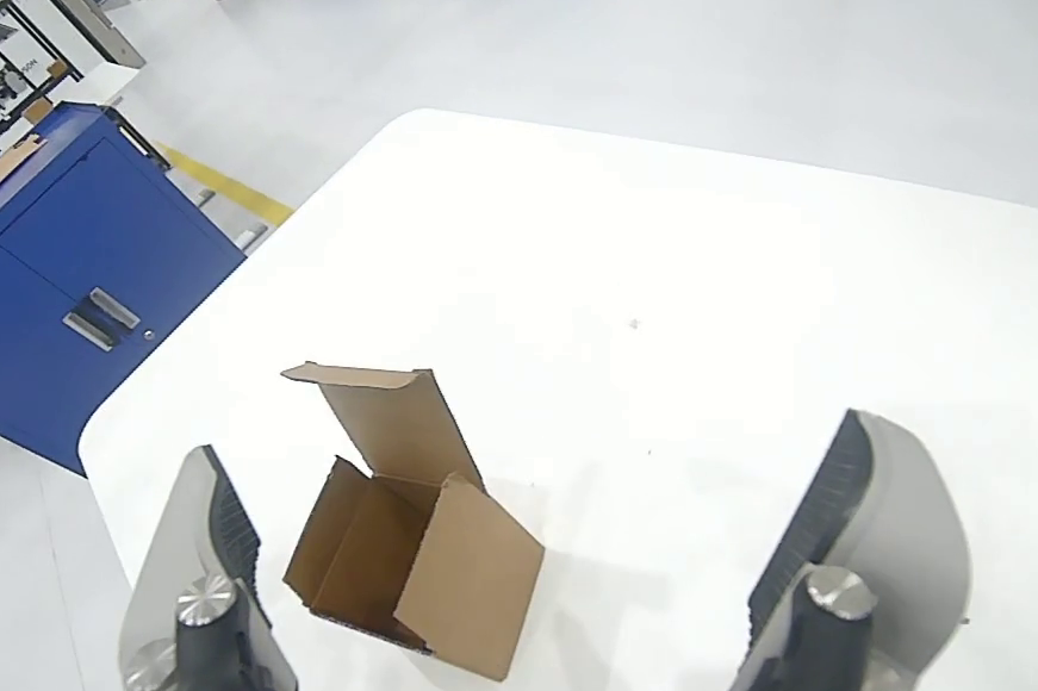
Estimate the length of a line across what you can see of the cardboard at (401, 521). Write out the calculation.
Real size ≈ 11.0 cm
Edges: (307, 522), (515, 521)
Apparent size = √((515 - 307)² + (522 - 521)²) = 208 px
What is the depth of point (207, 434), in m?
0.544
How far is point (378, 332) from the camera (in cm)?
52.7
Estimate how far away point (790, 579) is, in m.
0.082
